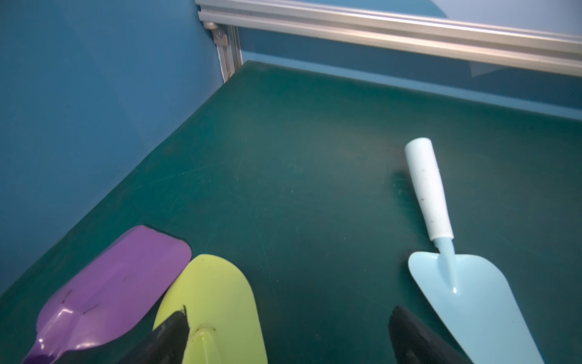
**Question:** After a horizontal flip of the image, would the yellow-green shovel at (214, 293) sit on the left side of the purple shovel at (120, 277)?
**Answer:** yes

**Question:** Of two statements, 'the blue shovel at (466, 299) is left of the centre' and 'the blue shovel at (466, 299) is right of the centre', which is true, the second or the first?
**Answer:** the second

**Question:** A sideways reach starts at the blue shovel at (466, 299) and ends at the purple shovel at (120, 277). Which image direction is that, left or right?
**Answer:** left

